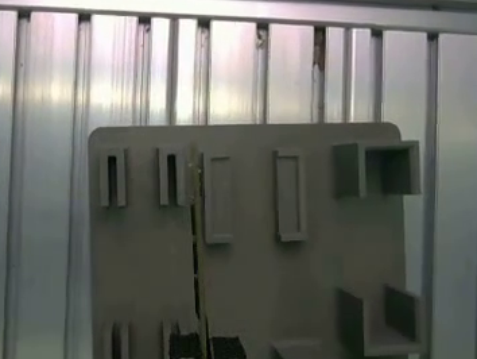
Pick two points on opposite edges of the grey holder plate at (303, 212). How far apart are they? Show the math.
Actual size ≈ 20.4 cm
Edge pixels: (92, 266), (403, 260)
Size in the image = √((403 − 92)² + (266 − 260)²) = 311 px
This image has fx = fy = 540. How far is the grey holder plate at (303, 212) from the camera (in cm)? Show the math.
Distance = focal length × actual size / size in the image = 540 × 20.4 / 311 = 35.4 cm
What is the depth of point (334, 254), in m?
0.348
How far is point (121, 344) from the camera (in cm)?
32.9
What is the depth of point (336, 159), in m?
0.347
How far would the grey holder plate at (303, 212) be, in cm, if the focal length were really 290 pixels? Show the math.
Distance = focal length × actual size / size in the image = 290 × 20.4 / 311 = 19.0 cm
